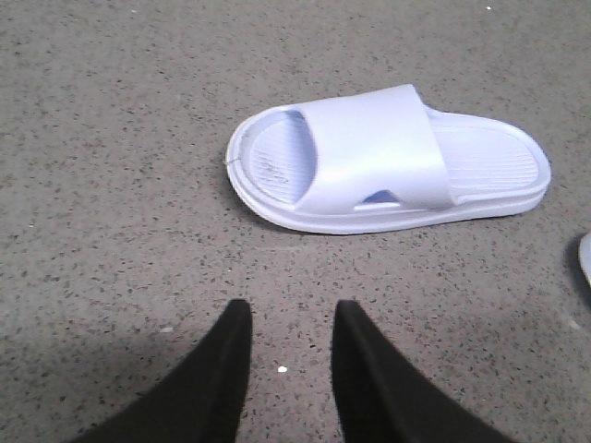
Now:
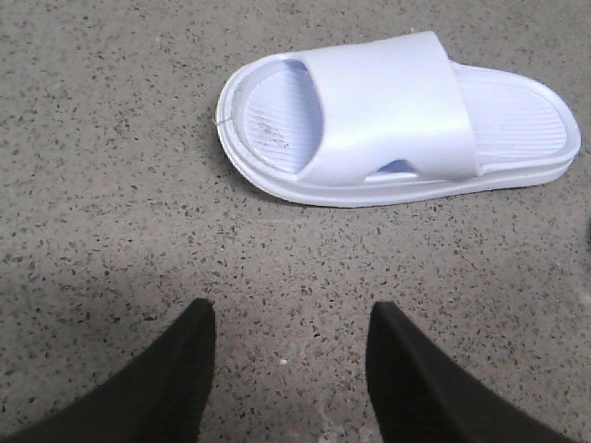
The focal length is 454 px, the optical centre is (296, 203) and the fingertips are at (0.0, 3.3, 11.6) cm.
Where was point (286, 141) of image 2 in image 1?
[286, 178]
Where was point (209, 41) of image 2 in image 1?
[222, 98]
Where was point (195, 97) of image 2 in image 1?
[209, 143]
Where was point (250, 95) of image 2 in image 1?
[255, 140]
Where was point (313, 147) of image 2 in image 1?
[308, 181]
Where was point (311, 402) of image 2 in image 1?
[307, 406]
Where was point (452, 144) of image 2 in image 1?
[427, 176]
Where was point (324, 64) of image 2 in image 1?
[318, 113]
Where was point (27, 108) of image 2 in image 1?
[68, 155]
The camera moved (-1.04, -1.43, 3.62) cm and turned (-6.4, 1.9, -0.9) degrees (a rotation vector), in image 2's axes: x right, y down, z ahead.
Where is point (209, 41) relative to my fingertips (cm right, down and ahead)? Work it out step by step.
Same point in image 1: (222, 98)
Lens distortion: small
Corrected for the turn = (222, 98) rotated by (6.4, -1.9, 0.9) degrees = (206, 41)
Parallax in x = 206 − 209 = -3 px, too small to triangulate
Depth by eye ≈ 28.2 cm
Right of the camera ≈ -5.4 cm
Down from the camera ≈ -9.9 cm
Offset = (right, down, depth) − fingertips = (-5.4, -9.9, 28.2) − (0.0, 3.3, 11.6) = (-5.4, -13.2, 16.6) cm
Between the fingers? no
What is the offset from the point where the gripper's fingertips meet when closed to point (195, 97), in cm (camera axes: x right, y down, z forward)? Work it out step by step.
Same point in image 1: (209, 143)
Lens distortion: small
Corrected for the turn = (209, 143) rotated by (6.4, -1.9, 0.9) degrees = (193, 88)
Parallax in y = 88 − 97 = -9 px, too small to triangulate
Depth by eye ≈ 26.2 cm
Right of the camera = (x − centre x) × depth / focal length = (195 − 296) × 26.2 / 454 = -5.8 cm
Down from the camera = (y − centre y) × depth / focal length = (97 − 203) × 26.2 / 454 = -6.1 cm
Offset = (right, down, depth) − fingertips = (-5.8, -6.1, 26.2) − (0.0, 3.3, 11.6) = (-5.8, -9.4, 14.6) cm
Between the fingers? no
